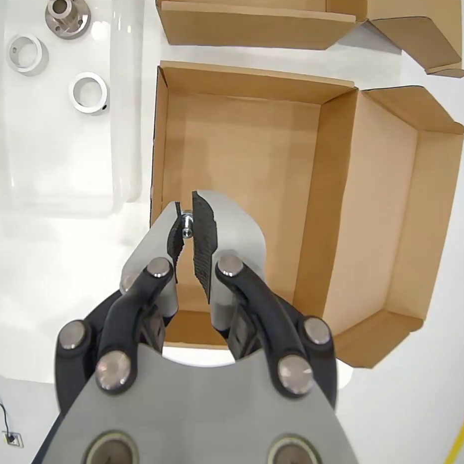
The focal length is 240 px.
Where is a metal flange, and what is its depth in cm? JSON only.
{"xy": [69, 12], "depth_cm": 27.0}
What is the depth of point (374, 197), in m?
0.318
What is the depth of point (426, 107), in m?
0.267
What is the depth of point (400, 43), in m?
0.277
